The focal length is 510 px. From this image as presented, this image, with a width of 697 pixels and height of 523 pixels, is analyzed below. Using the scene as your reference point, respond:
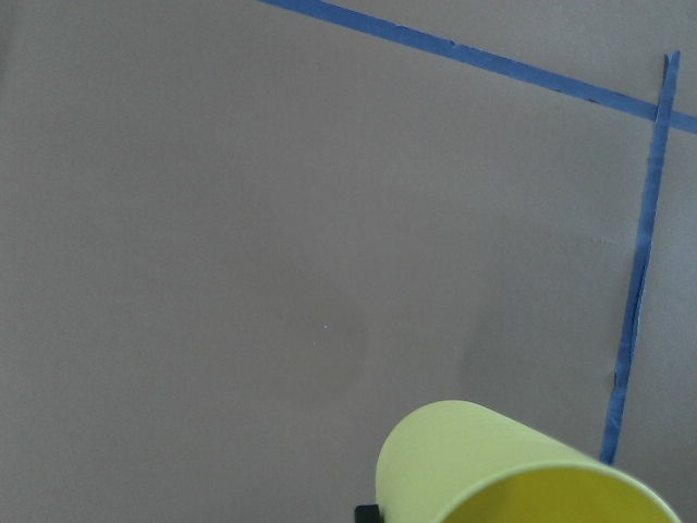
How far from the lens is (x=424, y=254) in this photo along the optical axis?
0.268 meters

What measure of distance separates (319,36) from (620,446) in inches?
10.99

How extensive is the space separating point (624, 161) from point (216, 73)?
0.231 meters

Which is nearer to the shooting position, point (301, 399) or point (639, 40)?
point (301, 399)

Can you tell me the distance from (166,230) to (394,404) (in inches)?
5.68

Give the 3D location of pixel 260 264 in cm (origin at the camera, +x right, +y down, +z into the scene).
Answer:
(-4.4, 0.0, 25.2)

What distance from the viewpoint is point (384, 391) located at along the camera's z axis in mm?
262

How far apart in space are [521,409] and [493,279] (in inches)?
2.85

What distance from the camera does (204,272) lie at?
0.247 m

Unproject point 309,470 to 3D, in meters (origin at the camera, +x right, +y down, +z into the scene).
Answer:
(-0.020, 0.103, 0.254)

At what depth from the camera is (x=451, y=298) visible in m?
0.270

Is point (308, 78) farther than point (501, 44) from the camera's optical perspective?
No

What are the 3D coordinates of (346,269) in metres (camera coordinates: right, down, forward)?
(-0.001, 0.003, 0.260)

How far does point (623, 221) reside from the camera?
29.1 centimetres

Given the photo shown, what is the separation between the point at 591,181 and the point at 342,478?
21.2 centimetres

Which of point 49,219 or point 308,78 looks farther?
point 308,78

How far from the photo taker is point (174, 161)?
0.805 ft

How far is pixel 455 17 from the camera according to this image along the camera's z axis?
0.898 feet

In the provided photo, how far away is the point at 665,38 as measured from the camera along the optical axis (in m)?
0.299

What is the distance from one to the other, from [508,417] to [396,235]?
0.380 ft

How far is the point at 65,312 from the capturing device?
0.235m
